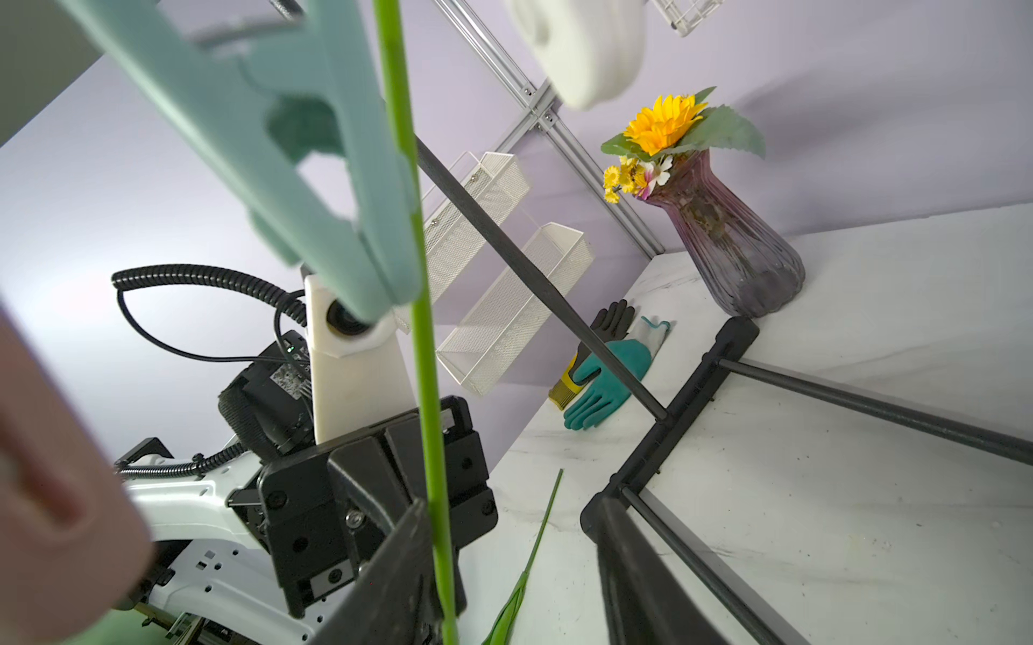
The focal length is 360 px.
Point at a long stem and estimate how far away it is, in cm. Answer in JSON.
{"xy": [443, 545], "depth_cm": 10.7}
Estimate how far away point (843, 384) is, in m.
0.335
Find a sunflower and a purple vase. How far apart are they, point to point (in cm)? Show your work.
Sunflower: pixel (662, 124), depth ≈ 34.9 cm
Purple vase: pixel (748, 263), depth ≈ 43.4 cm
Gap across the image ≈ 18.0 cm
Depth gap = 43.4 - 34.9 = 8.5 cm
Straight-line distance = √(gap across the image² + depth gap²) = √(18.0² + 8.5²) = 19.9 cm
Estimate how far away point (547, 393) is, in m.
0.785
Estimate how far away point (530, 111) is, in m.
0.721
